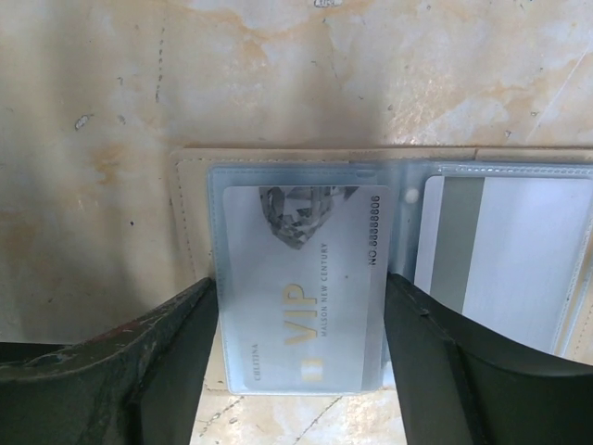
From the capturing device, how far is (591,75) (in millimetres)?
123

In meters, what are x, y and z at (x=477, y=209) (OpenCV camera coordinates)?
(0.065, -0.005, 0.140)

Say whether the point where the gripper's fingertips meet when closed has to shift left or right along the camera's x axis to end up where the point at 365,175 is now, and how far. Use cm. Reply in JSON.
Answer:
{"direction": "right", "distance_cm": 2.2}

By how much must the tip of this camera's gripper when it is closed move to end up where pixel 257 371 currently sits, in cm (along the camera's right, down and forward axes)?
(-1.7, 4.0, 1.8)

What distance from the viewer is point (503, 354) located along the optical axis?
2.86 inches

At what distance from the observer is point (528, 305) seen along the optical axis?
0.157m

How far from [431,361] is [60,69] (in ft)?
0.434

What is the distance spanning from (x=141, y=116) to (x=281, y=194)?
0.051 m

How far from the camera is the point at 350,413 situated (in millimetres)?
180

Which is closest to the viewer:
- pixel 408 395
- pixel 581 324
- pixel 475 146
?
pixel 408 395

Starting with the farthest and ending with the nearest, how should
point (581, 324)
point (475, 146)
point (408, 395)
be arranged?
point (581, 324), point (475, 146), point (408, 395)

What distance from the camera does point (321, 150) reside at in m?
0.132

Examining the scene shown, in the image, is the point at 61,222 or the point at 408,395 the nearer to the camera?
the point at 408,395

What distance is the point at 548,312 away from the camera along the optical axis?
6.26 inches

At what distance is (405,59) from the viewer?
0.399 ft

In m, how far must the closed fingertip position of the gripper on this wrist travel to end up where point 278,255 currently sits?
0.013

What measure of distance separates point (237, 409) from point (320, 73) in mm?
144

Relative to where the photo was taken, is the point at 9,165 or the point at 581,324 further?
the point at 581,324

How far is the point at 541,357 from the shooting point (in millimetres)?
70

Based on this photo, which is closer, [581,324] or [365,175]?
[365,175]

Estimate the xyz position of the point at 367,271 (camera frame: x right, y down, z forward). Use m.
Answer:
(0.026, 0.018, 0.148)

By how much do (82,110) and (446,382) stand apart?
0.128 metres

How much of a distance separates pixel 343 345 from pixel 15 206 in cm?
13.0

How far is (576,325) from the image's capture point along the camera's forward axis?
0.531 feet

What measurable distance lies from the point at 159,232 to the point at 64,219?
0.108 ft

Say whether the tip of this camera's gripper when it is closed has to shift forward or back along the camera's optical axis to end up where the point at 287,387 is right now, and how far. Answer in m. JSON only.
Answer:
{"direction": "forward", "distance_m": 0.022}

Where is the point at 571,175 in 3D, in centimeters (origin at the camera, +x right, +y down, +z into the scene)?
(9.6, -1.6, 13.6)
